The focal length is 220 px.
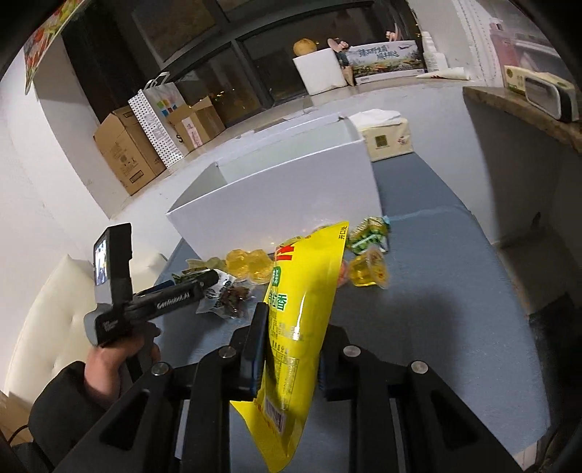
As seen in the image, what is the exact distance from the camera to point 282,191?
25.4cm

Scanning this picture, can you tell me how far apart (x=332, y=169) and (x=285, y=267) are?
16.9cm

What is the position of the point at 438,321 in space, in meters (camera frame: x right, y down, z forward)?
(0.138, 0.063, 0.162)

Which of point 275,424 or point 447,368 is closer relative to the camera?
point 275,424

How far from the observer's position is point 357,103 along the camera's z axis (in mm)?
446

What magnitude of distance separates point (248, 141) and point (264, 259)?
1.322 feet

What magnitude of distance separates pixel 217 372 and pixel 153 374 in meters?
0.03

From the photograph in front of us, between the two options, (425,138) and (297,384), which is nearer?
(297,384)

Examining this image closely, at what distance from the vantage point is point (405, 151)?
37.9 cm

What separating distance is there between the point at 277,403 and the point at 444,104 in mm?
699

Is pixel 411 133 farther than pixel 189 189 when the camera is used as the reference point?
Yes

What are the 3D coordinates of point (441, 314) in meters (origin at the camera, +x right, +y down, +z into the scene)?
(0.143, 0.058, 0.165)

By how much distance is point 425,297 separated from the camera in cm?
18.5

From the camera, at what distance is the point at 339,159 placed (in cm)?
21.7

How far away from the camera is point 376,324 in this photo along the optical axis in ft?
0.62

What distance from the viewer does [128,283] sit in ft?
0.57

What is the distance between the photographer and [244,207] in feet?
0.91
